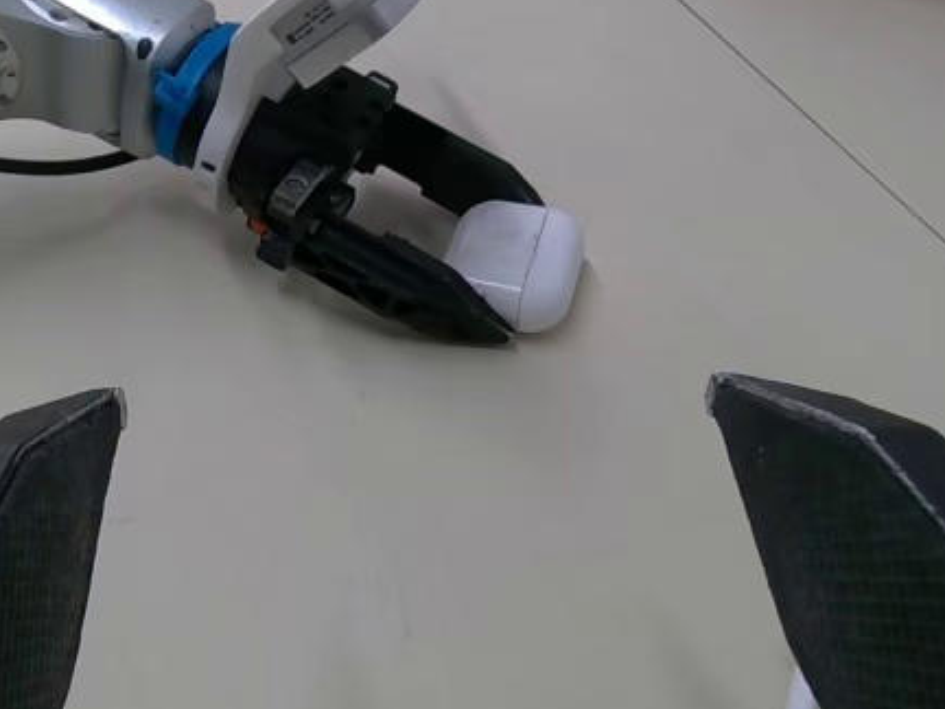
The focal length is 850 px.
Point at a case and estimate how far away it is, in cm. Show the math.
Location: (517, 263)
Endpoints: (474, 205), (572, 303)
Apparent size = √((572 - 474)² + (303 - 205)²) = 139 px
Actual size ≈ 5.2 cm
Depth = focal length × actual size / apparent size = 850 × 5.2 / 139 = 31.8 cm
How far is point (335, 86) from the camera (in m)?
0.30
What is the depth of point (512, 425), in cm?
27.1
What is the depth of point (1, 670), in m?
0.07
